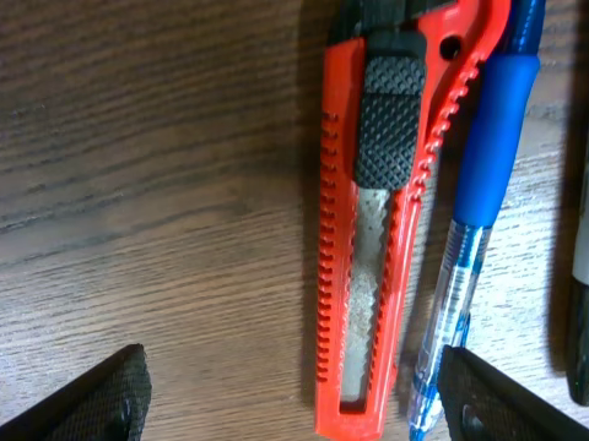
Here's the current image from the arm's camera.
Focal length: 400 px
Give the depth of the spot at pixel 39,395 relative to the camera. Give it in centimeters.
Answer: 14.2cm
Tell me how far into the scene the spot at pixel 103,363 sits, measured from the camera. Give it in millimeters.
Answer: 80mm
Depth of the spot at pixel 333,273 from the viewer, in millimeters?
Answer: 110mm
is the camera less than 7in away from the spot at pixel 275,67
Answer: Yep
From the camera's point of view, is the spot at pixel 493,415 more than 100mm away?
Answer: Nope
